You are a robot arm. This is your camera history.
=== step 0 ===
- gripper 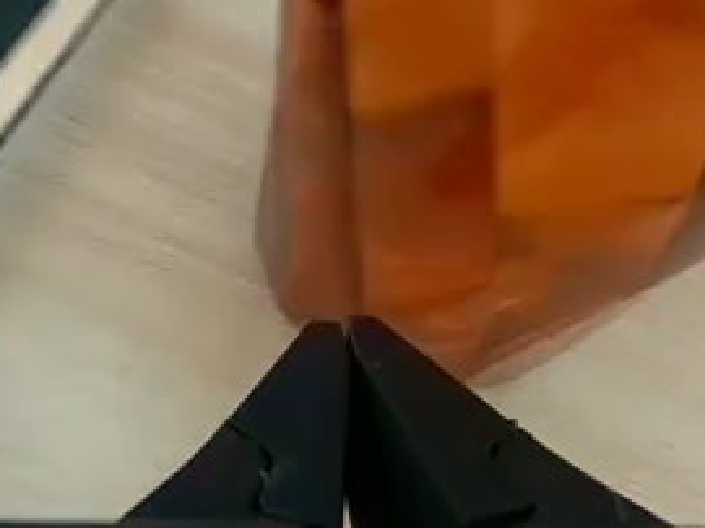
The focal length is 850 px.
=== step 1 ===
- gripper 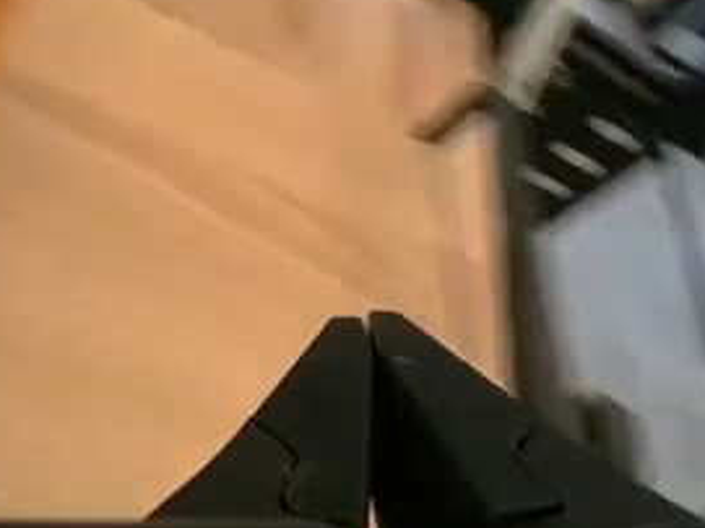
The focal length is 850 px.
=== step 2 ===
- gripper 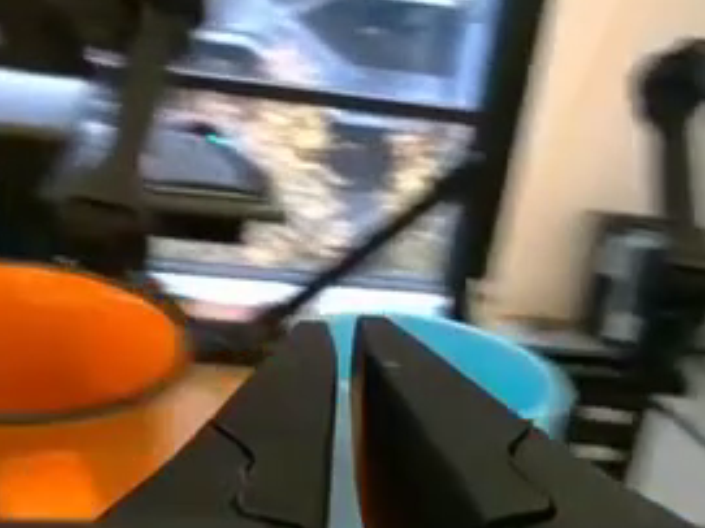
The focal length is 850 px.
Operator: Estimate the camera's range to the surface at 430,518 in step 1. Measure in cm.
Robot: about 7.0 cm
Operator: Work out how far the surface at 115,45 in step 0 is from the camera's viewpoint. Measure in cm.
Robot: about 17.7 cm
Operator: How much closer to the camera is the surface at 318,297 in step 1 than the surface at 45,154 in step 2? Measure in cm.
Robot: 82.2 cm
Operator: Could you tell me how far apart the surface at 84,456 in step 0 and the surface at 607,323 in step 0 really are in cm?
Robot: about 10.4 cm
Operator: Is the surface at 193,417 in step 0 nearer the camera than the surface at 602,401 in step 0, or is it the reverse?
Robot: the surface at 193,417 in step 0
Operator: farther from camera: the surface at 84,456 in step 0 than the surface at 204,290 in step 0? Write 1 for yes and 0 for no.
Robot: 0
